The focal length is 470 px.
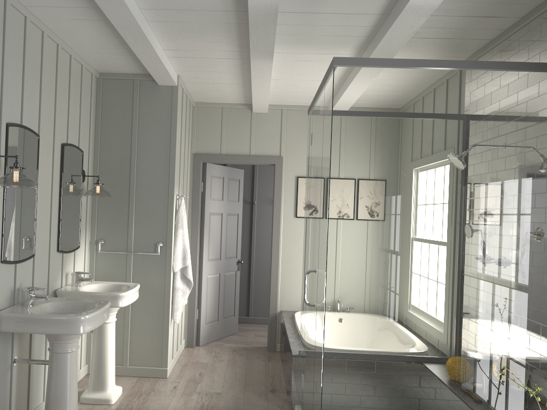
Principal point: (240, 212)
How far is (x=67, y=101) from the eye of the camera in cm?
371

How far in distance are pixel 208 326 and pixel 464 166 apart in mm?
3790

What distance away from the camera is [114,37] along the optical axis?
11.3 feet

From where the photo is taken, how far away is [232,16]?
299cm

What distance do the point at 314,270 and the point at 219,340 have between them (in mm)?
3183

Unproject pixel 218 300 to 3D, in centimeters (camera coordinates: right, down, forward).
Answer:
(-26, 107, 570)

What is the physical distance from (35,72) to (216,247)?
118 inches

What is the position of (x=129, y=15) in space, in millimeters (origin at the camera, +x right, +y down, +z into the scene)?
(-660, -1170, 2800)

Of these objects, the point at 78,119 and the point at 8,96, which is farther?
the point at 78,119

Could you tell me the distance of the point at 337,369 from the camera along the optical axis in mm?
2438

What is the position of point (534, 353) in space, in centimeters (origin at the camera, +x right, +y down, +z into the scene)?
(150, 72, 240)

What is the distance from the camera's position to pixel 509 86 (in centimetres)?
241

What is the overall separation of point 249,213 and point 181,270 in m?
2.31

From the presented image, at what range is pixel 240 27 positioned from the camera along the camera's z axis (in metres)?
3.16

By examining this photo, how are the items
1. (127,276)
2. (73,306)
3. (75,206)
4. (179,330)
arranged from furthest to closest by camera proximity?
1. (179,330)
2. (127,276)
3. (75,206)
4. (73,306)

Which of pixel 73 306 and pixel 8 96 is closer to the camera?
pixel 8 96

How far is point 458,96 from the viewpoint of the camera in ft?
7.95

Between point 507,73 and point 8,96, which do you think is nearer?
point 507,73

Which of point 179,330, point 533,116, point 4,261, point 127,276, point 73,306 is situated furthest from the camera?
point 179,330

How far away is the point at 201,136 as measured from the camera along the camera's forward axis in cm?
536

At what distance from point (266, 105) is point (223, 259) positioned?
1.92 m

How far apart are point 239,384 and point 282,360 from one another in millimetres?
685

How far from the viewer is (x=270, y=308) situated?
5.30 meters
